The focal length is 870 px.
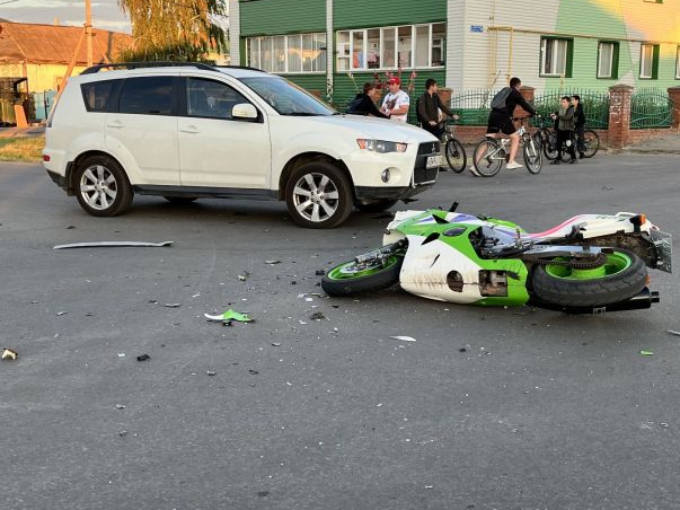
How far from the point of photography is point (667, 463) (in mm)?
3725

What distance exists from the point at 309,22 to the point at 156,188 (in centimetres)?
2465

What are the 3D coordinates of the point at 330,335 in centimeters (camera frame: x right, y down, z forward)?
(-6, 54, 582)

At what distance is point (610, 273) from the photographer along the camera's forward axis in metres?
5.93

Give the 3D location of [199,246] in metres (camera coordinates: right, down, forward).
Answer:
(-1.50, -0.09, 9.29)

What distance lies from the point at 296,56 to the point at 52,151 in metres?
25.0

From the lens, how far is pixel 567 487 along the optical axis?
11.5 ft

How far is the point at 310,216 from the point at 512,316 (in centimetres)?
439

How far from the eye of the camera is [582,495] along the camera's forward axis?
3.43m

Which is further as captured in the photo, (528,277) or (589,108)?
(589,108)

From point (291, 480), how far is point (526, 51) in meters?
28.6

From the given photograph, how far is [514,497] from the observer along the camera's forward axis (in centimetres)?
342

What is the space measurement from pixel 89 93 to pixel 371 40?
22.0 metres

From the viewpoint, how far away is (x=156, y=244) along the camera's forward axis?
30.8 ft

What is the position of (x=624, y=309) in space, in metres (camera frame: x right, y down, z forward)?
(1.92, 0.37, 5.85)

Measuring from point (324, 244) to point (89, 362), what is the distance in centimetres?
424

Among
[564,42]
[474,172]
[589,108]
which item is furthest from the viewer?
[564,42]

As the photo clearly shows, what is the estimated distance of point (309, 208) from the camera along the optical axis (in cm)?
1032

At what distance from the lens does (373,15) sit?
31531 millimetres

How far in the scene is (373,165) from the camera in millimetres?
9964

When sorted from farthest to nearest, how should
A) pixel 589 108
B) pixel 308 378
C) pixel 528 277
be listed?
1. pixel 589 108
2. pixel 528 277
3. pixel 308 378

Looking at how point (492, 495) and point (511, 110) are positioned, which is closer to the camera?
point (492, 495)

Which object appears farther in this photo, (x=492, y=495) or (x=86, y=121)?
(x=86, y=121)
